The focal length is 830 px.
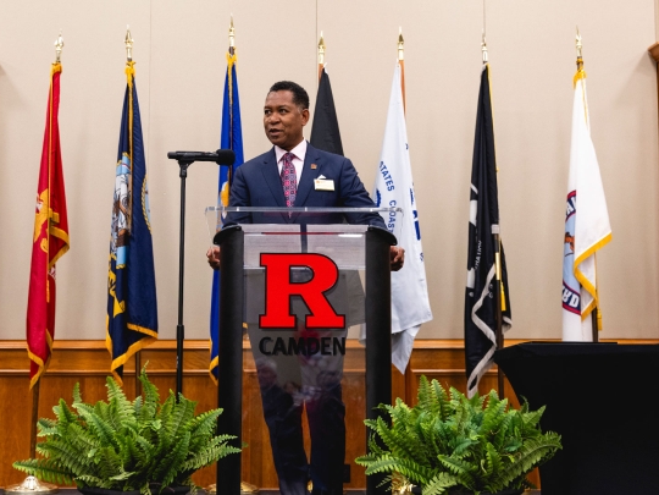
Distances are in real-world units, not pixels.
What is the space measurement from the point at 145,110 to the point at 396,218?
1.87 m

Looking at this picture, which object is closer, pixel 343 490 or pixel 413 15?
pixel 343 490

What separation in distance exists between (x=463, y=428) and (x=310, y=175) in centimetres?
153

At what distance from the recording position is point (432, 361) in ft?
15.7

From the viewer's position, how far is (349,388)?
2.48m

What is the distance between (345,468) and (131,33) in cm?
341

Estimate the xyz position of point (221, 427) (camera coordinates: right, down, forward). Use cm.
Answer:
(-32, 54, 249)

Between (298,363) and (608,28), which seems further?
(608,28)

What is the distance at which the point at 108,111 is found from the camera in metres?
4.92

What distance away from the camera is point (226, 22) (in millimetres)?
5039

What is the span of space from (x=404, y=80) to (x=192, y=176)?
1383mm

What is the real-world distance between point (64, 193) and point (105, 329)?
81cm

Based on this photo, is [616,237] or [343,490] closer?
[343,490]

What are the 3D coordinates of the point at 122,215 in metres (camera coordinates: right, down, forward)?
(-1.10, -0.17, 4.41)

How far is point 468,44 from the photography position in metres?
5.06

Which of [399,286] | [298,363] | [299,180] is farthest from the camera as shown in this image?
[399,286]

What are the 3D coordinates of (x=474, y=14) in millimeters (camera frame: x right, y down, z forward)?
(877, -1415, 5094)

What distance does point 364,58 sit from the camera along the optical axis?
5.03m

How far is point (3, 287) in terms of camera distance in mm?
4770

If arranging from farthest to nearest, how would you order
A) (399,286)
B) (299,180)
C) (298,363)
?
(399,286)
(299,180)
(298,363)

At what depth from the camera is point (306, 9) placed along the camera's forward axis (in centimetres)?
505

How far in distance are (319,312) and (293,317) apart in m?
0.08

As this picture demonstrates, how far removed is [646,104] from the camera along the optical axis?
502 centimetres
